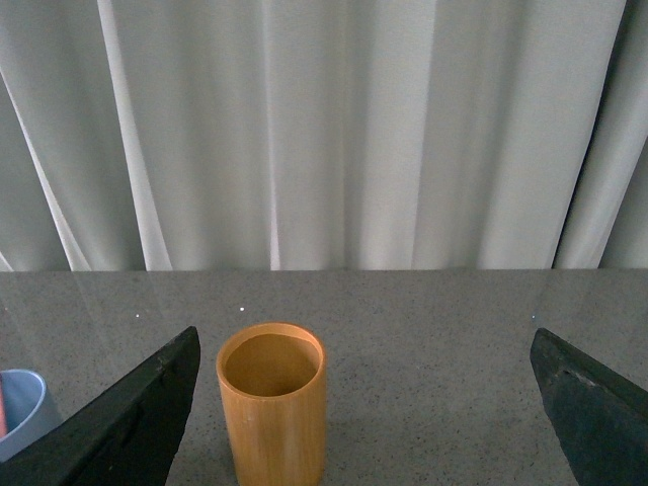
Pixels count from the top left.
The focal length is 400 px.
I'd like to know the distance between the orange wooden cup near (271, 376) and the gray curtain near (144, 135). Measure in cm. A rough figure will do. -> roughly 36 centimetres
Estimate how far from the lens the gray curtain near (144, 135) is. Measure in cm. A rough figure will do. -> roughly 52 centimetres
